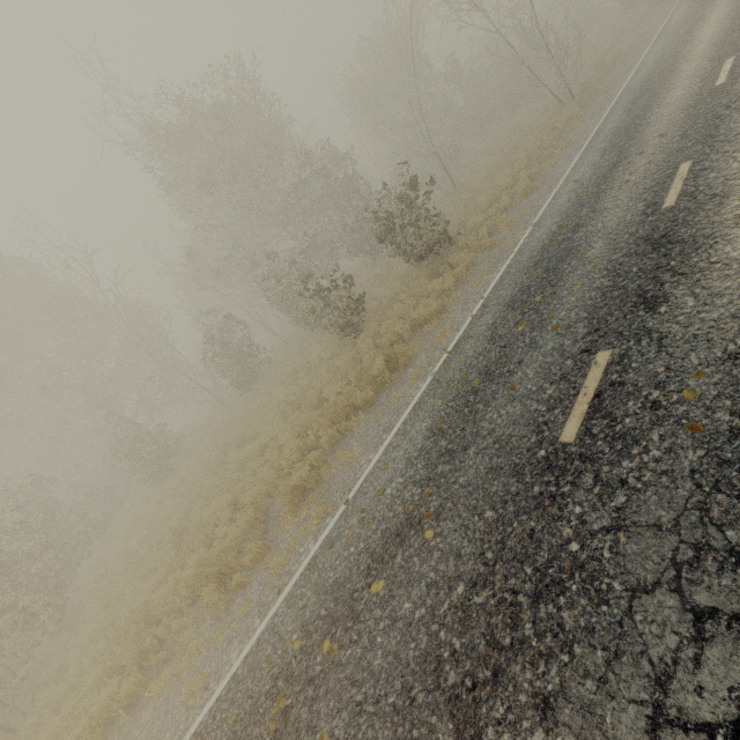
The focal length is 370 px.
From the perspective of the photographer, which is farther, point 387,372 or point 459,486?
point 387,372

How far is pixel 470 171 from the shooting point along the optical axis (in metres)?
24.0

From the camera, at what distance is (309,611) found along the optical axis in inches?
211

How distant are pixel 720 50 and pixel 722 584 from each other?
13895 mm

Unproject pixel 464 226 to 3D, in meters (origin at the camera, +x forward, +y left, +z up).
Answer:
(14.98, -3.81, 5.83)

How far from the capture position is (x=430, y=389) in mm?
7629

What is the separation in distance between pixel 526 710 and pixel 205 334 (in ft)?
75.4

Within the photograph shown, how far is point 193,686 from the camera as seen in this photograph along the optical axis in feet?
20.3

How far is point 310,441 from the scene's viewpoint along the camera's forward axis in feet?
35.4

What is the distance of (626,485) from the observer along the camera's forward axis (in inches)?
140

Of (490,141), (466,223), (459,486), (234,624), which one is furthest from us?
(490,141)

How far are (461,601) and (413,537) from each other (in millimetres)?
1184

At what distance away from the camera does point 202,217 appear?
22.7 metres

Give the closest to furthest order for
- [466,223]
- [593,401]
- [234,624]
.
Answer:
1. [593,401]
2. [234,624]
3. [466,223]

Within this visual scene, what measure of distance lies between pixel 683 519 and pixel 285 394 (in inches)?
527

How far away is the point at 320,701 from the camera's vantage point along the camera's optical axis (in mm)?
4133

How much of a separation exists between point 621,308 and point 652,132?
6.90m

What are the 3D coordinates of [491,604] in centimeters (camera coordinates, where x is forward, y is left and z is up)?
(360, -119, -228)

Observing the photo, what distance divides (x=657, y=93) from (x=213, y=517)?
58.7 ft

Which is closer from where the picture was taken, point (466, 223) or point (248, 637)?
point (248, 637)

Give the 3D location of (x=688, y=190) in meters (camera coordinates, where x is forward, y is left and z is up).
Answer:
(6.25, -5.38, 3.04)

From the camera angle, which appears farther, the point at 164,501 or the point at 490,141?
the point at 490,141

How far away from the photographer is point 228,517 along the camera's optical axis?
1068cm
